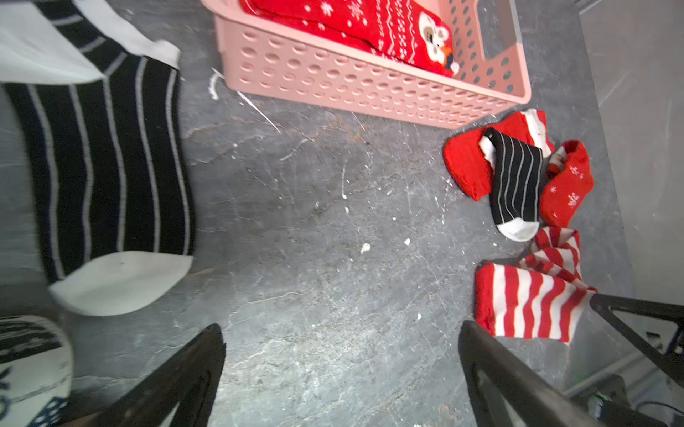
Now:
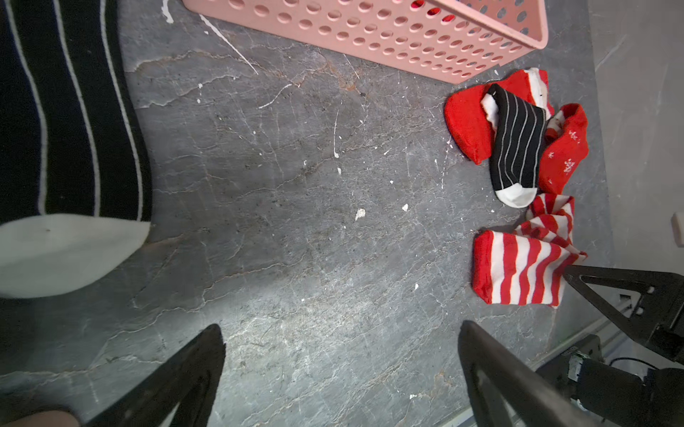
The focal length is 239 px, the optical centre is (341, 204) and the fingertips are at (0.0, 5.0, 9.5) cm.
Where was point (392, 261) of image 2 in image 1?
[396, 291]
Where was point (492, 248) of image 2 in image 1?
[494, 281]
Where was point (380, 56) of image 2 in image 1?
[382, 112]
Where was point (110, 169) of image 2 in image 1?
[166, 214]
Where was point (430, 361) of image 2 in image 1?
[435, 392]
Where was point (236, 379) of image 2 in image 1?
[253, 396]
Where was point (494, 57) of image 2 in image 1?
[483, 109]
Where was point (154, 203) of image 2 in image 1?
[196, 240]
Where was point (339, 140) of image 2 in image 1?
[347, 184]
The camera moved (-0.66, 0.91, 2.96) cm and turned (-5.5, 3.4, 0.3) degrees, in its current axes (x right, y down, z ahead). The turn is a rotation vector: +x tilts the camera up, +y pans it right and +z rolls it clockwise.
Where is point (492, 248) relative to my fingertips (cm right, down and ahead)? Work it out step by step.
Same point in image 1: (494, 281)
Lens distortion: small
Corrected for the turn = (494, 281) rotated by (5.5, -3.4, -0.3) degrees = (472, 253)
Shift in x = 472 - 492 = -20 px
Pixels from centre = 472 - 341 = 131 px
Depth = (focal length * move right - pixels from centre * move ahead) / shift = (239 * (-0.66) - 131 * 2.96) / (-20) = (-157.74 - 387.76) / (-20) = -545.5 / (-20) = 27.3 cm
Right of the camera: about 17.3 cm
Down from the camera: about 4.8 cm
From the fingertips = (right, down, depth) - fingertips = (17.3, 4.8, 27.3) - (0.0, 5.0, 9.5) = (17.3, -0.2, 17.8) cm
If I closed now, would that point be between the fingertips? no
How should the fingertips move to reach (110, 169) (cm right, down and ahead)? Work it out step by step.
Same point in image 1: (166, 214)
Lens distortion: small
Corrected for the turn = (166, 214) rotated by (5.5, -3.4, -0.3) degrees = (143, 192)
Shift in x = 143 - 110 = 33 px
Pixels from centre = 143 - 341 = -198 px
Depth = (focal length * move right - pixels from centre * move ahead) / shift = (239 * (-0.66) - (-198) * 2.96) / 33 = (-157.74 - (-586.08)) / 33 = 428.34 / 33 = 13.0 cm
Right of the camera = (x - centre x) * depth / focal length = (110 - 341) * 13.0 / 239 = -12.6 cm
Down from the camera = (y - centre y) * depth / focal length = (169 - 204) * 13.0 / 239 = -1.9 cm
From the fingertips = (right, down, depth) - fingertips = (-12.6, -1.9, 13.0) - (0.0, 5.0, 9.5) = (-12.6, -6.9, 3.5) cm
If I closed now, would that point be between the fingertips? no
